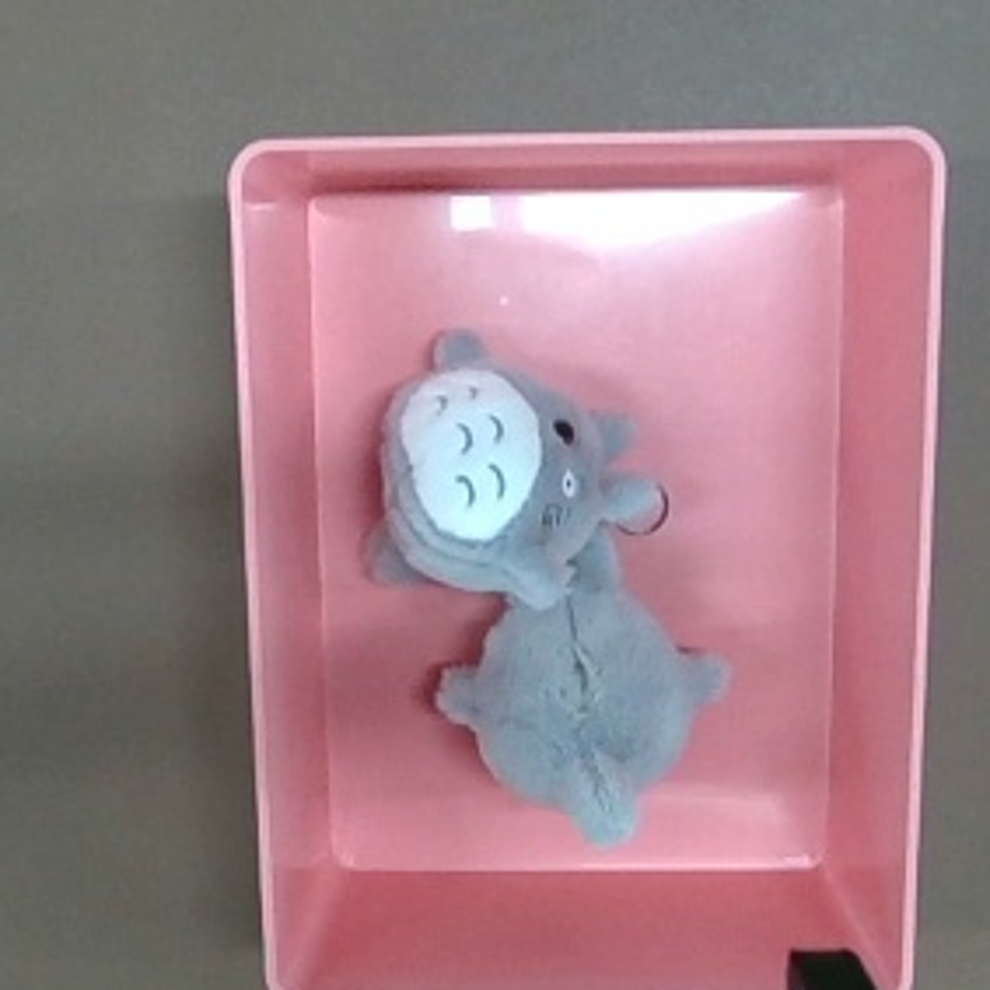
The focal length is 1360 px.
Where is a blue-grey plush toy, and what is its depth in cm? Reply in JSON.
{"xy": [582, 704], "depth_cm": 51.7}
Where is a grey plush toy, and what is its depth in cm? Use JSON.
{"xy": [505, 488], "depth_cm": 49.6}
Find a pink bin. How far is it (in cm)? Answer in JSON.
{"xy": [729, 288], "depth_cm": 55.2}
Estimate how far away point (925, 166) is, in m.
0.45
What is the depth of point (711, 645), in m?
0.58
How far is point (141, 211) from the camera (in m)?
0.56
